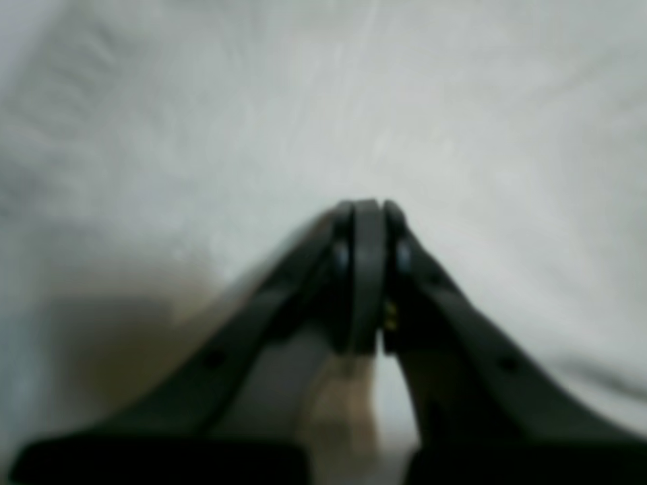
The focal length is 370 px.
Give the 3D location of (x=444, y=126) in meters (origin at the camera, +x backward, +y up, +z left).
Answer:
(-0.118, 0.039, -0.040)

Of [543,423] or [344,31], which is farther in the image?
[344,31]

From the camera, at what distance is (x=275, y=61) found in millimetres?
113

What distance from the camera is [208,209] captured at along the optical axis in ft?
0.376

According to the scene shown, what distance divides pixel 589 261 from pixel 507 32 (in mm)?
87

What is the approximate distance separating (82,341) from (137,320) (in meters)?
0.017

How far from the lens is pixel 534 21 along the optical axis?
0.388 feet

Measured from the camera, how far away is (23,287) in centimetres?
11.3

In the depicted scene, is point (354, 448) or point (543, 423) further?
point (354, 448)

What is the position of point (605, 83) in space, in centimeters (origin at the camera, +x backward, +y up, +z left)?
(-12.2, 5.7, -10.2)

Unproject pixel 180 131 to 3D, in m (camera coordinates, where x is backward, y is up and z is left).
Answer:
(-0.113, 0.033, 0.042)

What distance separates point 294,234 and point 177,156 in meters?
0.041

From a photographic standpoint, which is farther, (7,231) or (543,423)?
(7,231)

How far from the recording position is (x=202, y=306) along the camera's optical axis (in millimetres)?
117

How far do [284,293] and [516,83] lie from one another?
0.350ft

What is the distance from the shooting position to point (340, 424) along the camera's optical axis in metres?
0.123

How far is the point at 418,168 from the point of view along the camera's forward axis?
0.390 ft

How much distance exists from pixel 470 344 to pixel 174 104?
10.3 cm

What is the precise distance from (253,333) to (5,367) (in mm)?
92

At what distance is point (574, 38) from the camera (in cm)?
12.0

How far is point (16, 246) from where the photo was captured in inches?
4.40
